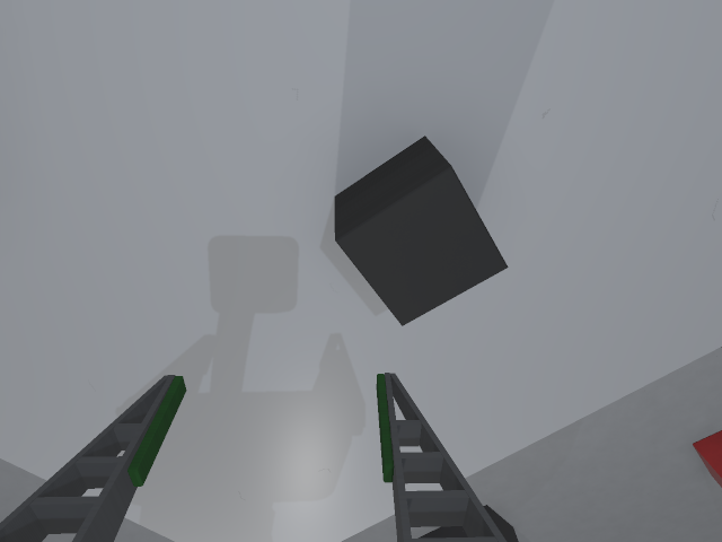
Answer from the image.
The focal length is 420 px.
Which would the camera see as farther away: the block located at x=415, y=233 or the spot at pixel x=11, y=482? spot at pixel x=11, y=482
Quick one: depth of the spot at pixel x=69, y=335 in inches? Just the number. 9.4
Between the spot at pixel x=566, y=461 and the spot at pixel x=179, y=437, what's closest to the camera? spot at pixel x=179, y=437
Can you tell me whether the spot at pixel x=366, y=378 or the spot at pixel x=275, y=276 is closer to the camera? spot at pixel x=275, y=276
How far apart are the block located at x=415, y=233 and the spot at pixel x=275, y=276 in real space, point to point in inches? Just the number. 3.7
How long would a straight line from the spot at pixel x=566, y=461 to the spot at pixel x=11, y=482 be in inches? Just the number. 70.7
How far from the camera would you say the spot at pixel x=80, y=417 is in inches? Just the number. 10.6
